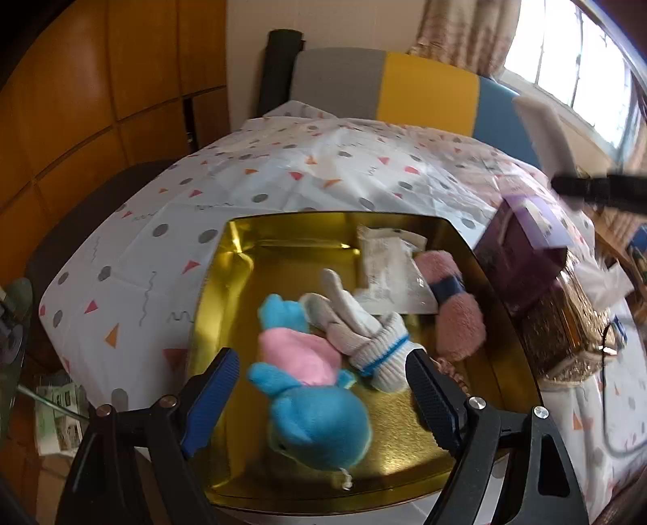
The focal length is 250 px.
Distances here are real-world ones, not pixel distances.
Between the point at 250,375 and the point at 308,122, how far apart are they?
812mm

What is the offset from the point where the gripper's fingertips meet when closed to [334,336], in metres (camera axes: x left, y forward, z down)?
(-0.011, 0.074, 0.011)

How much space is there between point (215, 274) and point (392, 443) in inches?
8.78

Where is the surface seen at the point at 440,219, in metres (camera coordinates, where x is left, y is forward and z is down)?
(-0.155, 0.290, -0.081)

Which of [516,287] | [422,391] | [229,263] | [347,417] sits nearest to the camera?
[422,391]

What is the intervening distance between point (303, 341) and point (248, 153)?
0.51 meters

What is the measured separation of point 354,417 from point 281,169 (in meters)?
0.45

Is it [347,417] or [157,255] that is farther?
[157,255]

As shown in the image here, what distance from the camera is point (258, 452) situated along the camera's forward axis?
158mm

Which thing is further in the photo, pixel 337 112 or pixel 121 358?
pixel 337 112

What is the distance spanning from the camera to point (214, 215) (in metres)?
0.36

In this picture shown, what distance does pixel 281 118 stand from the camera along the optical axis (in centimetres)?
75.0

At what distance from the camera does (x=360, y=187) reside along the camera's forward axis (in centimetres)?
40.6

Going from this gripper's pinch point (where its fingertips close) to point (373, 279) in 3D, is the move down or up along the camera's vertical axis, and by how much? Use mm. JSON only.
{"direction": "up", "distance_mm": 37}

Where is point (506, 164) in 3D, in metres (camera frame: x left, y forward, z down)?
(-0.603, 0.576, -0.386)

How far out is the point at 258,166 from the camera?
44.8 cm

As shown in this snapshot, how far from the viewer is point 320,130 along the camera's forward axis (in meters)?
0.65

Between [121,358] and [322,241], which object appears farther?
[322,241]

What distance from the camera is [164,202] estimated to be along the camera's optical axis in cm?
40.4

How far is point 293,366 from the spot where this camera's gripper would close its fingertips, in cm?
5.0

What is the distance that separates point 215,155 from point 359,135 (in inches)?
15.19

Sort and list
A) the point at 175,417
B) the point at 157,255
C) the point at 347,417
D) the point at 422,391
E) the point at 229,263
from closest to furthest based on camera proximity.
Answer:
the point at 175,417
the point at 422,391
the point at 347,417
the point at 229,263
the point at 157,255

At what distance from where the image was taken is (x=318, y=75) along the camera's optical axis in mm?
760

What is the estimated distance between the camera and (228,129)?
1.22m

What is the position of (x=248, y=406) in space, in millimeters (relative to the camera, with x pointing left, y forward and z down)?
(62, 184, 105)

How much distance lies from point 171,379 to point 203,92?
1367 millimetres

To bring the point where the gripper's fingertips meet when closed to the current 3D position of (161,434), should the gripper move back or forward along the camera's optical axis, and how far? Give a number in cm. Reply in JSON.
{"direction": "back", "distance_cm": 7.9}
